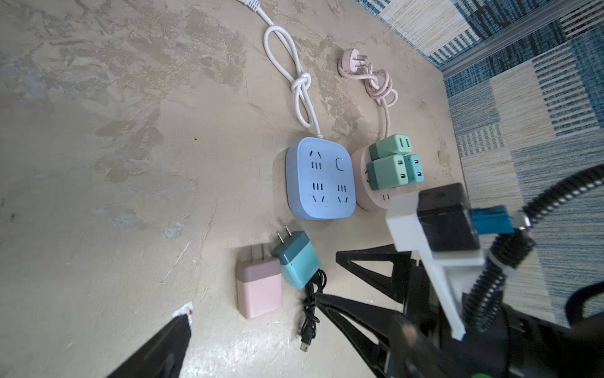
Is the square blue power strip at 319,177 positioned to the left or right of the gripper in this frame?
Right

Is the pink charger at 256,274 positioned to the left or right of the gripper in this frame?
Left

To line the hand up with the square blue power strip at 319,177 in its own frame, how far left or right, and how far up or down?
Right by 4.0 centimeters, down by 2.5 centimeters

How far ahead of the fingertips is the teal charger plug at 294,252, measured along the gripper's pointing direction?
11.1 centimeters

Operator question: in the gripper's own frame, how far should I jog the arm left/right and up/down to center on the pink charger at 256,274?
Left by 3.0 centimeters, down by 7.6 centimeters

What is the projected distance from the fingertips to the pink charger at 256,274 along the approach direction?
8.3 centimeters

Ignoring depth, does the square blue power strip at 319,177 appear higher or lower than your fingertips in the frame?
Higher

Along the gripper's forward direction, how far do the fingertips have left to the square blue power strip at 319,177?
17.7 centimeters

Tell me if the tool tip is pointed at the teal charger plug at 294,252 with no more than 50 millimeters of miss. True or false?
False

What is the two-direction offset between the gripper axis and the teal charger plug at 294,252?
Right by 0.7 centimeters, down by 7.8 centimeters

